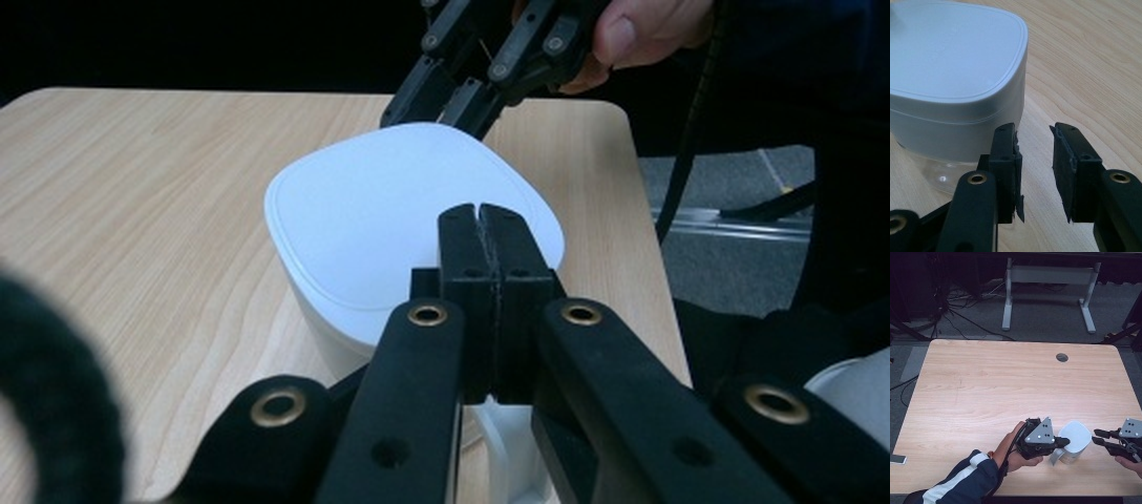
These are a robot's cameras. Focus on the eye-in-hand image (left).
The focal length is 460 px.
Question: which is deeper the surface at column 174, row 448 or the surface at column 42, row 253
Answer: the surface at column 42, row 253

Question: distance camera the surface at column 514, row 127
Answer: approximately 38.6 centimetres

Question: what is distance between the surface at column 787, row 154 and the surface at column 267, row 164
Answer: approximately 161.3 centimetres

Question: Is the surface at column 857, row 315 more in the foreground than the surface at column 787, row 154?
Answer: yes

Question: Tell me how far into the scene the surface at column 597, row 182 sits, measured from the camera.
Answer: approximately 32.8 centimetres

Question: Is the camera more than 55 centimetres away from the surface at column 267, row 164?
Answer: no

